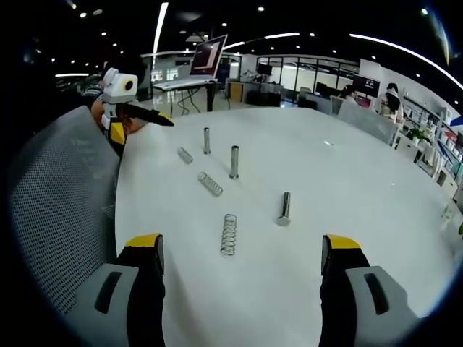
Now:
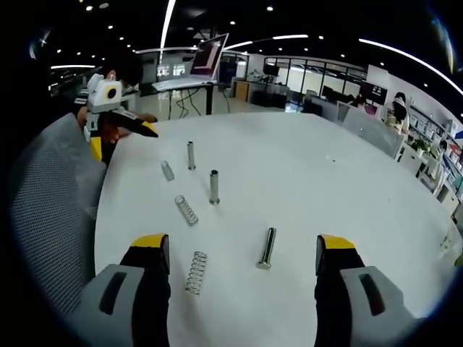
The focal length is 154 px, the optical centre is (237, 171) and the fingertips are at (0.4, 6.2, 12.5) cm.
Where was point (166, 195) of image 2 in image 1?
[186, 176]
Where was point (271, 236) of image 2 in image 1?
[287, 198]
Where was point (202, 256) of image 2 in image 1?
[232, 218]
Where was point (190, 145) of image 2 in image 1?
[206, 131]
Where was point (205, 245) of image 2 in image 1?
[232, 210]
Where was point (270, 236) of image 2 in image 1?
[286, 198]
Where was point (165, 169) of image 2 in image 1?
[182, 154]
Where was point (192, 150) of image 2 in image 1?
[208, 135]
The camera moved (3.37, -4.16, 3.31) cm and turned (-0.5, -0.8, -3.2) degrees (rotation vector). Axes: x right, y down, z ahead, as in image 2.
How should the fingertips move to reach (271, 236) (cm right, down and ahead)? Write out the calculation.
In image 1: (287, 198)
Lens distortion: too large to triangulate
Depth by eye ≈ 18.5 cm
Right of the camera ≈ 4.5 cm
Down from the camera ≈ 8.6 cm
From the fingertips = (right, down, depth) − fingertips = (4.5, 8.6, 18.5) − (0.4, 6.2, 12.5) = (4.1, 2.4, 6.0) cm
Between the fingers? no
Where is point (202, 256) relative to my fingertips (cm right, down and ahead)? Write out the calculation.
In image 1: (232, 218)
Lens distortion: too large to triangulate
Depth by eye ≈ 16.0 cm
Right of the camera ≈ -4.2 cm
Down from the camera ≈ 10.3 cm
From the fingertips = (right, down, depth) − fingertips = (-4.2, 10.3, 16.0) − (0.4, 6.2, 12.5) = (-4.6, 4.1, 3.5) cm
Between the fingers? no
